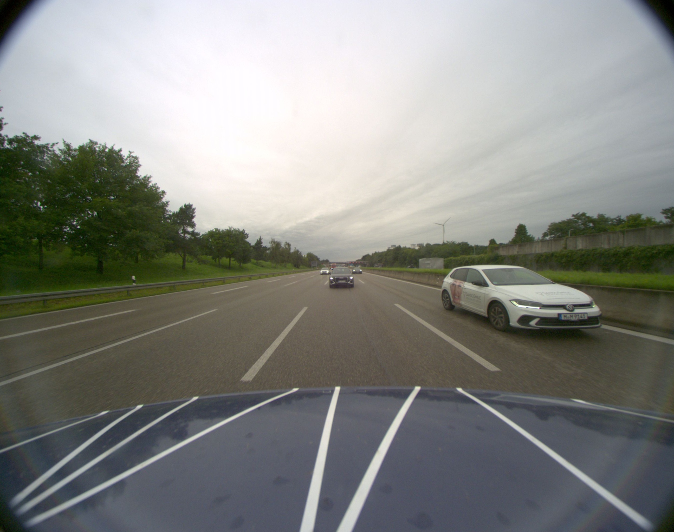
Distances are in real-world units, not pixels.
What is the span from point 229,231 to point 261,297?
45567 mm

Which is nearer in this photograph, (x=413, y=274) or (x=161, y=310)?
(x=161, y=310)

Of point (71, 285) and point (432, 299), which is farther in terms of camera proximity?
point (71, 285)

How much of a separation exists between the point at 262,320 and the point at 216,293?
10601 millimetres

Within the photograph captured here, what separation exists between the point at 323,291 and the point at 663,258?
1505 inches

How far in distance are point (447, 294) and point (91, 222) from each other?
27898 mm

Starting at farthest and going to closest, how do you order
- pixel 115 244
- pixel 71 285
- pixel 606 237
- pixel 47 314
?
pixel 606 237
pixel 115 244
pixel 71 285
pixel 47 314

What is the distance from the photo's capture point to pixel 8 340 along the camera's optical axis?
6199 millimetres

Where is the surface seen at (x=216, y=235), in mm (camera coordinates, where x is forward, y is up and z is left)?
(49692, 6899, 25661)

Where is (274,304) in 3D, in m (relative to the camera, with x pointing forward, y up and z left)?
(11.09, -1.67, 3.00)

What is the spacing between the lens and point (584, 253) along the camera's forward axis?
34141 mm

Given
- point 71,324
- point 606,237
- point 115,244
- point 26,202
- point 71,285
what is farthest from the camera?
point 606,237

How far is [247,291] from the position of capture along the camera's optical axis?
683 inches

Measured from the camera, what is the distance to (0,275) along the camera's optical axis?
1742cm

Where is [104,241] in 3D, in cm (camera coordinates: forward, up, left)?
(2225, 255, 2201)

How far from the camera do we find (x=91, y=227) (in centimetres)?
2045

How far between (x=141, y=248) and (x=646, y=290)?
107ft

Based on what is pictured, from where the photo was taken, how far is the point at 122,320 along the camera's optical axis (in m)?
8.47

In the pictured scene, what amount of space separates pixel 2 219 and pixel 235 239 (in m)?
38.4

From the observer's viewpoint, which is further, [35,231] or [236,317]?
[35,231]

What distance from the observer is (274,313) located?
872cm

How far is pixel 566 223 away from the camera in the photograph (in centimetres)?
5513

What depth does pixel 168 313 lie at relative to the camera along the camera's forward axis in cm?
944
